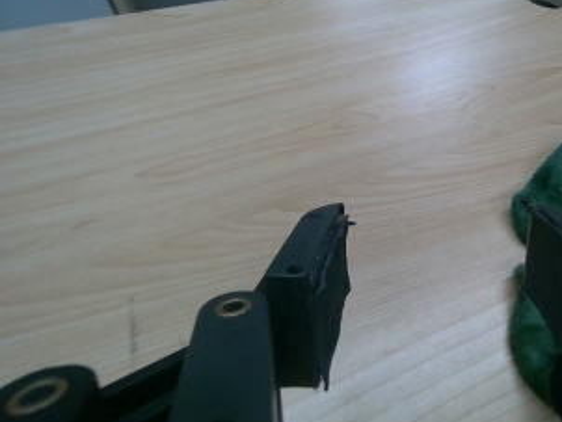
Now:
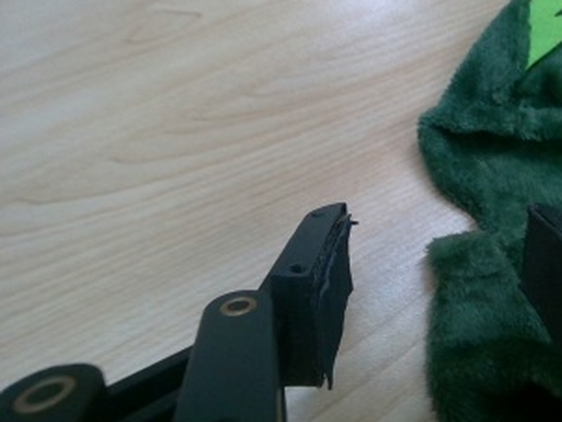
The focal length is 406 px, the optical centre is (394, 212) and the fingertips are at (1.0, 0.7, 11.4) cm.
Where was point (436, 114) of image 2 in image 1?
[524, 194]
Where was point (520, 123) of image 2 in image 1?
out of view
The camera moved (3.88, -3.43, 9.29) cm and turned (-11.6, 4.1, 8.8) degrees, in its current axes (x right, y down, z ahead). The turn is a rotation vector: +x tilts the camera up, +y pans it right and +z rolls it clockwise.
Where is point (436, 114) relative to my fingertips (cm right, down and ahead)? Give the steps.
Same point in image 1: (524, 194)
Lens distortion: small
Without the rotation = (524, 194) rotated by (11.6, -4.1, -8.8) degrees = (486, 93)
Parallax in x = 486 - 436 = 50 px
Pixels from centre = 486 - 394 = 92 px
Depth = (focal length · move right - pixels from centre · move ahead) / parallax = (406 · 3.88 - 92 · 9.29) / 50 = (1575.28 - 854.68) / 50 = 720.6 / 50 = 14.4 cm
Right of the camera = (x - centre x) · depth / focal length = (436 - 394) · 14.4 / 406 = 1.5 cm
Down from the camera = (y - centre y) · depth / focal length = (114 - 212) · 14.4 / 406 = -3.5 cm
From the fingertips = (right, down, depth) - fingertips = (1.5, -3.5, 14.4) - (1.0, 0.7, 11.4) = (0.5, -4.2, 3.0) cm
Between the fingers? no
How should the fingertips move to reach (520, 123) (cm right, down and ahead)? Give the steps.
Same point in image 1: out of view, so can't triangulate
Estimated depth ≈ 13.9 cm
Right of the camera = (x - centre x) · depth / focal length = (520 - 394) · 13.9 / 406 = 4.3 cm
Down from the camera = (y - centre y) · depth / focal length = (123 - 212) · 13.9 / 406 = -3.0 cm
From the fingertips = (right, down, depth) - fingertips = (4.3, -3.0, 13.9) - (1.0, 0.7, 11.4) = (3.3, -3.7, 2.5) cm
Between the fingers? no
